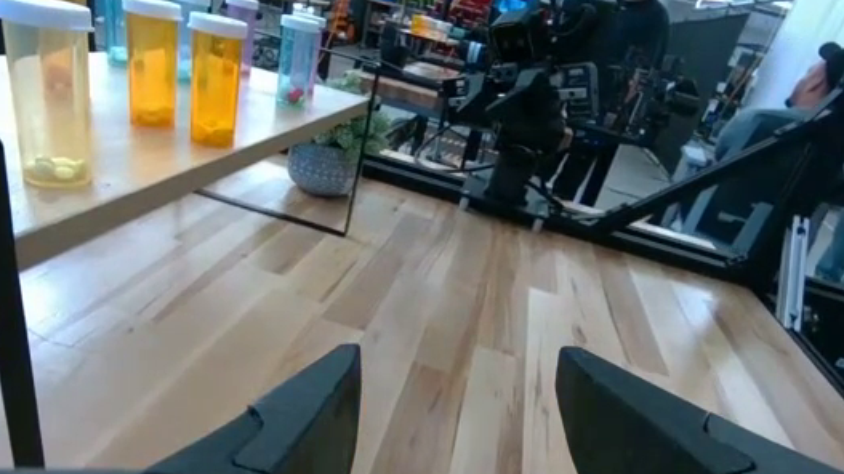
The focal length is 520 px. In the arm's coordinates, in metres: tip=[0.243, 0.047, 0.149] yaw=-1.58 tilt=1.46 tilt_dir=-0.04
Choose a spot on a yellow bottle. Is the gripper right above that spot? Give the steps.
Yellow bottle: at (220, 31)
Spot straight below the gripper: below the image
Error right in the image ≈ -0.120 m
Error up in the image ≈ 0.191 m
Image right, in the arm's axes = (cos(yaw), sin(yaw)) = (cos(-1.58), sin(-1.58)) = (-0.009, -1.000)
Image up, in the arm's axes = (-sin(yaw), cos(yaw)) = (1.000, -0.009)
Move = error right * image right + error up * image up = -0.120 * (-0.009, -1.000) + 0.191 * (1.000, -0.009) = (0.192, 0.118) m
New position = tip + move = (0.243, 0.047) + (0.192, 0.118) = (0.435, 0.165) m
Distance to move = sqrt(0.192^2 + 0.118^2) = 0.225 m
Lined up (within 0.02 m)? 0.225 >= 0.02, so no
